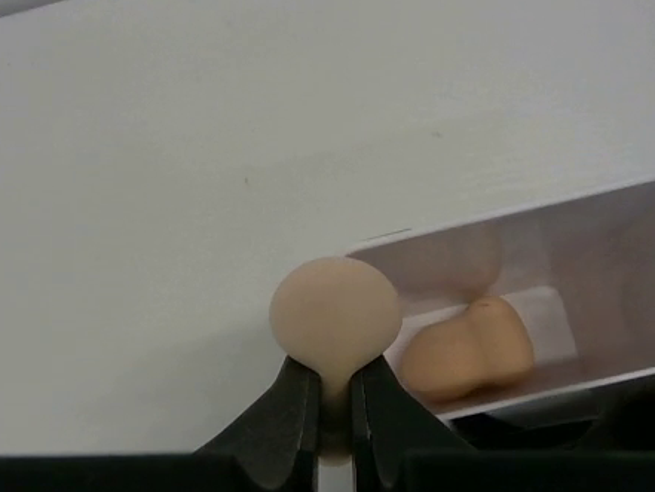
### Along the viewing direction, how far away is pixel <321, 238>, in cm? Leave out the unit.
29.6

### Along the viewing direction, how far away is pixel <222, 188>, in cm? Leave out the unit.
31.2

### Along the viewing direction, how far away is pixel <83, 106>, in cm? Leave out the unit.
33.9

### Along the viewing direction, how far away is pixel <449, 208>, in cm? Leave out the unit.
29.0

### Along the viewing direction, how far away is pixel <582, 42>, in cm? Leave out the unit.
29.9

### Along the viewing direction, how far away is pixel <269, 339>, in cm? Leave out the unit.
28.8

